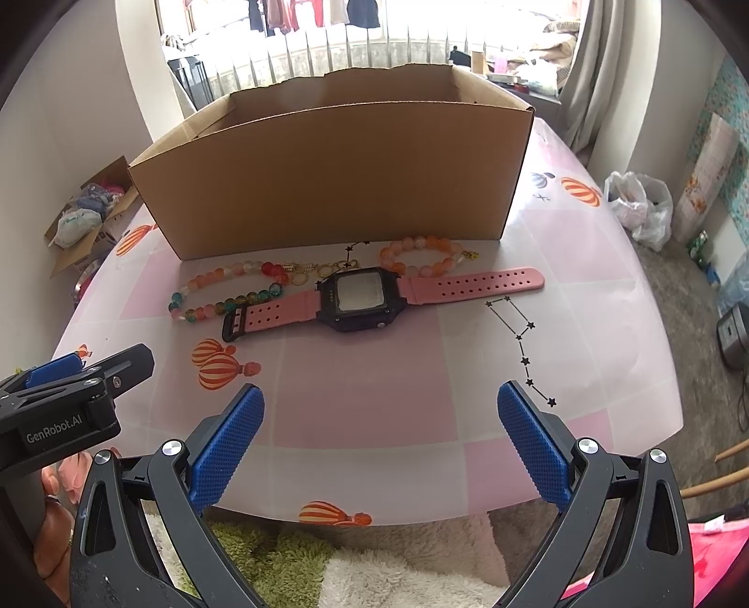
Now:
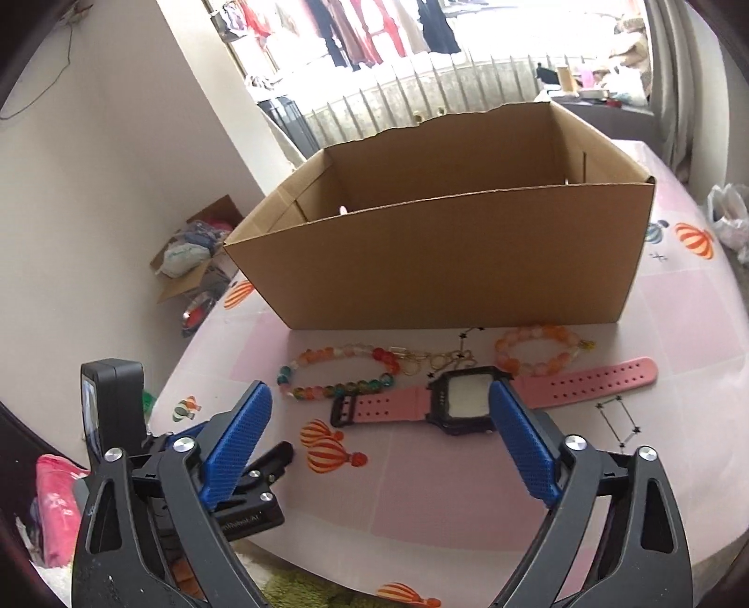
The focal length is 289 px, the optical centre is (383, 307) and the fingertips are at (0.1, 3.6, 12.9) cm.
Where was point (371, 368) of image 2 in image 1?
[260, 282]
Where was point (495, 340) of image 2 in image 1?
[381, 249]
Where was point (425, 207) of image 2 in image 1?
[318, 116]
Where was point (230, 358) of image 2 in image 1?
[121, 299]
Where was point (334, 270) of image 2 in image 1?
[230, 182]
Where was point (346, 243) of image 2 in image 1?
[243, 155]
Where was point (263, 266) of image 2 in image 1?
[162, 186]
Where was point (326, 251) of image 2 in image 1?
[224, 162]
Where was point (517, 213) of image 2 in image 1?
[404, 124]
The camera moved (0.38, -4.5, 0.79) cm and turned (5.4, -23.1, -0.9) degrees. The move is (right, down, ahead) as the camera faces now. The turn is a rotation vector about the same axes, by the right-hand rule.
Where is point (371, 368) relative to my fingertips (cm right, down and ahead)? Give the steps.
Match in image 1: (260, 282)
Lens distortion: small
Without the rotation = (260, 282) rotated by (-5.4, 23.1, 0.9) degrees = (384, 310)
Shift in y = 310 - 368 = -58 px
Pixels from centre = 310 - 307 = 3 px
Depth = (focal length * move down - pixels from centre * move ahead) / shift = (289 * (-4.5) - 3 * 0.79) / (-58) = (-1300.5 - 2.37) / (-58) = -1302.87 / (-58) = 22.5 cm
Right of the camera = (x - centre x) * depth / focal length = (371 - 383) * 22.5 / 289 = -0.9 cm
Down from the camera = (y - centre y) * depth / focal length = (368 - 307) * 22.5 / 289 = 4.7 cm
From the fingertips = (right, down, depth) - fingertips = (-0.9, 4.7, 22.5) - (0.1, 3.6, 12.9) = (-1.0, 1.1, 9.6) cm
Would closing now pinch that exact spot? no
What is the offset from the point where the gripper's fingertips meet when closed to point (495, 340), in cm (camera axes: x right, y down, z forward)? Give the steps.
Match in image 1: (381, 249)
Lens distortion: small
Without the rotation = (381, 249) rotated by (-5.4, 23.1, 0.9) degrees = (504, 275)
Shift in y = 275 - 340 = -65 px
Pixels from centre = 275 - 307 = -32 px
Depth = (focal length * move down - pixels from centre * move ahead) / shift = (289 * (-4.5) - (-32) * 0.79) / (-65) = (-1300.5 - (-25.28)) / (-65) = -1275.22 / (-65) = 19.6 cm
Right of the camera: about 8.1 cm
Down from the camera: about 2.4 cm
From the fingertips = (right, down, depth) - fingertips = (8.1, 2.4, 19.6) - (0.1, 3.6, 12.9) = (8.0, -1.2, 6.7) cm
Would closing now pinch that exact spot? no
